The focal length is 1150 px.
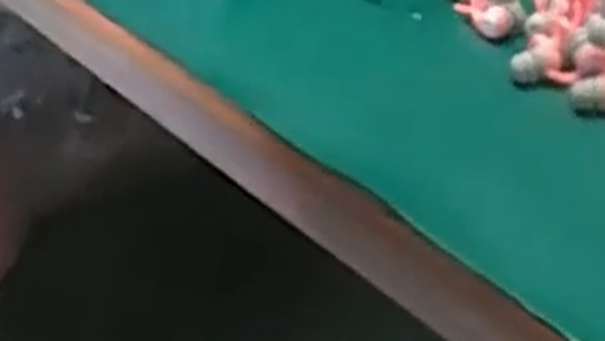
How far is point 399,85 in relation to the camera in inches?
17.91

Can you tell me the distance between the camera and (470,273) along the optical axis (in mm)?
363

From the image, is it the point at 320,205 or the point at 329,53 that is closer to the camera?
the point at 320,205

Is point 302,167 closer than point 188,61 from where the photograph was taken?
Yes

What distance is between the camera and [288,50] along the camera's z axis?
0.488m

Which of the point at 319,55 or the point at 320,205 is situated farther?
the point at 319,55

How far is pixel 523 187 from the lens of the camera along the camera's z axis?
1.290 feet

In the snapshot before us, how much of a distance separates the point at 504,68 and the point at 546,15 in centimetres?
2.9

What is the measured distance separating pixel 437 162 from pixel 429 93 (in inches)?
1.88

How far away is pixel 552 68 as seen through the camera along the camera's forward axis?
0.440 m

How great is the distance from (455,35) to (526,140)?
0.082m

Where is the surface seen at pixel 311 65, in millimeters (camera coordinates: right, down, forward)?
(4, -43, 477)

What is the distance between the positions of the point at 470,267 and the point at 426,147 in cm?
6.8

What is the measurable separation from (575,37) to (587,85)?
2.2 centimetres

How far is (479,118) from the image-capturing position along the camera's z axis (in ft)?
1.419

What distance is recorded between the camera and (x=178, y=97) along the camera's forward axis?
19.70 inches

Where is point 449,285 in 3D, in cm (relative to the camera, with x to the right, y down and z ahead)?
(4.8, 3.8, 37.5)

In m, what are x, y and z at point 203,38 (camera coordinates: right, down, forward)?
(-0.042, -0.057, 0.504)

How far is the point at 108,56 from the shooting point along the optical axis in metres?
0.557

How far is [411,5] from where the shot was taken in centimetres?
50.8

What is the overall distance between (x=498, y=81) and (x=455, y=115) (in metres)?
0.027
